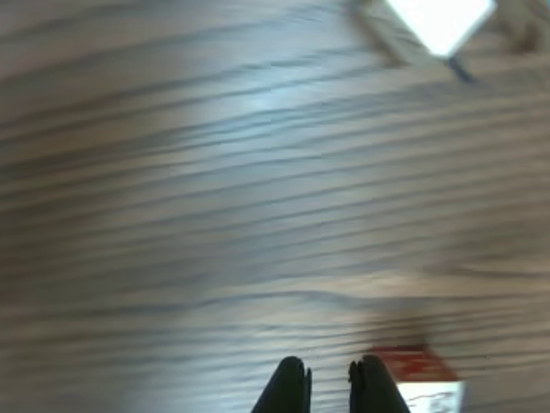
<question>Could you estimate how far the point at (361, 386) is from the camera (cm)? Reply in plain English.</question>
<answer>Measured from the camera, the point at (361, 386) is 7.9 cm away.</answer>
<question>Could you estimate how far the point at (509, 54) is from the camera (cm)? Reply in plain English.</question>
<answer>Measured from the camera, the point at (509, 54) is 21.1 cm away.</answer>
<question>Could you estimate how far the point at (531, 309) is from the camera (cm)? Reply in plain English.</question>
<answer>Measured from the camera, the point at (531, 309) is 23.7 cm away.</answer>
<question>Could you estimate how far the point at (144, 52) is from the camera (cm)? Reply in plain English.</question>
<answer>Measured from the camera, the point at (144, 52) is 18.7 cm away.</answer>
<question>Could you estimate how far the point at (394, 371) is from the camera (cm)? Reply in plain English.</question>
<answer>Measured from the camera, the point at (394, 371) is 20.7 cm away.</answer>
